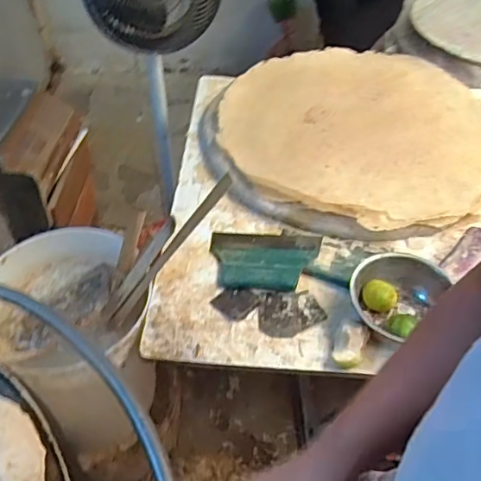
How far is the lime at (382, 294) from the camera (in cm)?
85.2
